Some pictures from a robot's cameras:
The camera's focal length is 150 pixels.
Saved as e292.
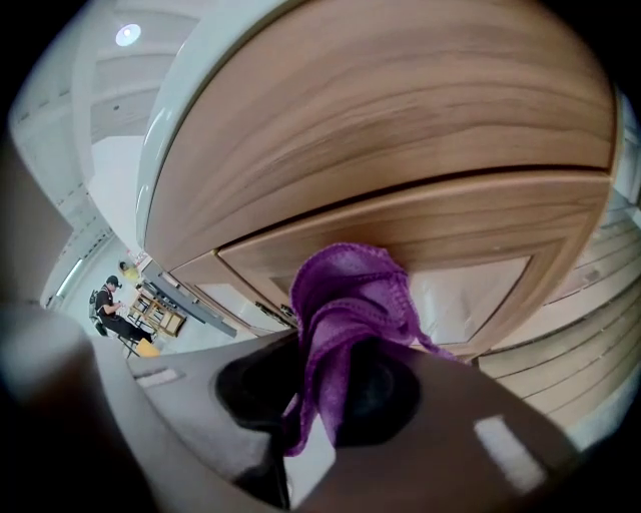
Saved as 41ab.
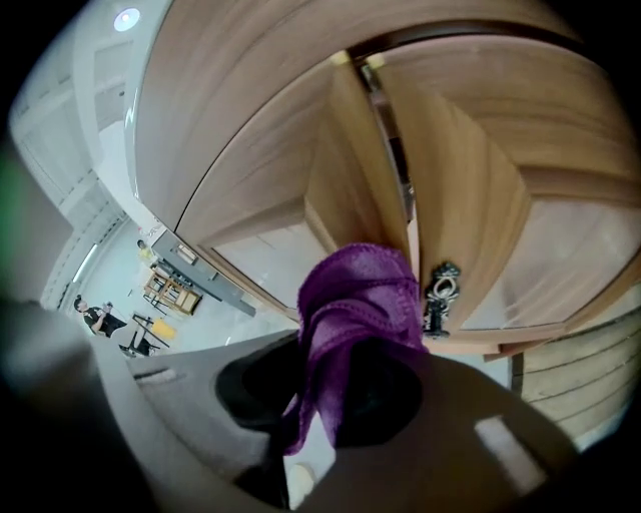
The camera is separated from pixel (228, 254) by 8 in.
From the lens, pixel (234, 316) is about 44 in away.
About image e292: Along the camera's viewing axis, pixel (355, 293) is 4 in out.
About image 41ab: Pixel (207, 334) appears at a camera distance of 46 in.
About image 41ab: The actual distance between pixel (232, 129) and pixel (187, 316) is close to 100 in.
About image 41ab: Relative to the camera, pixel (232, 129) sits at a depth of 3 in.
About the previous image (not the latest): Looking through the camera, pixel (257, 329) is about 15 in away.
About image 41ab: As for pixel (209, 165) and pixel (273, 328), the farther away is pixel (273, 328).
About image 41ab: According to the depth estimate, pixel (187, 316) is 63 in from the camera.
